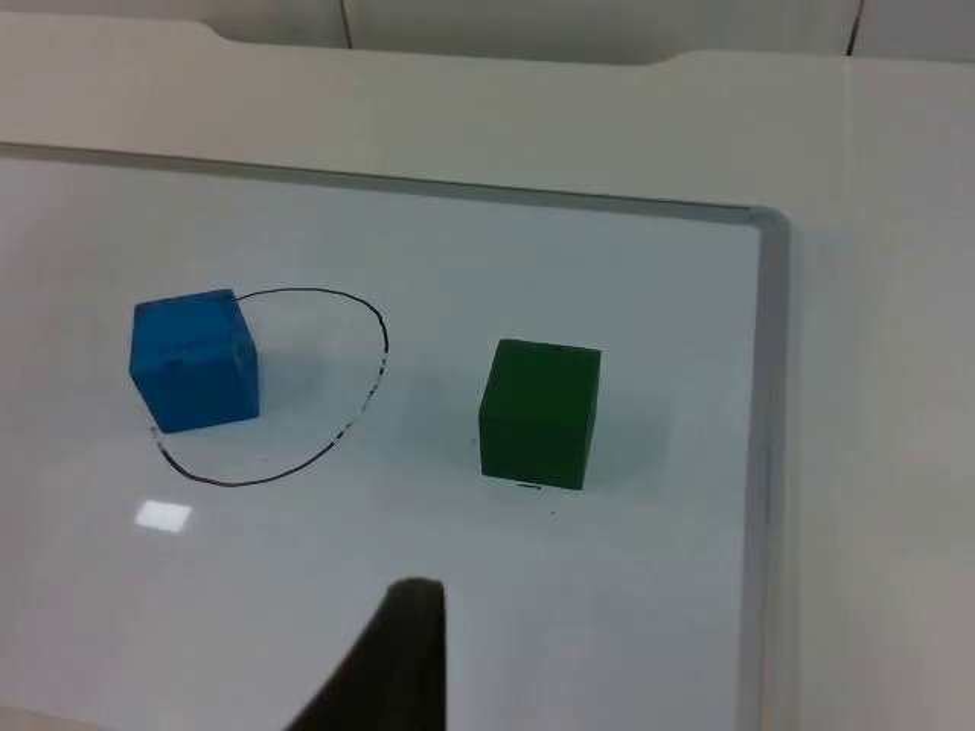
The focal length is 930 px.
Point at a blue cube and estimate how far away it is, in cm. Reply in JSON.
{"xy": [192, 361], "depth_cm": 44.3}
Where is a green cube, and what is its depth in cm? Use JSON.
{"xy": [537, 413], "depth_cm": 40.8}
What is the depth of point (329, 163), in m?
0.633
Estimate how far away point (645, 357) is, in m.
0.496
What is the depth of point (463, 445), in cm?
46.3
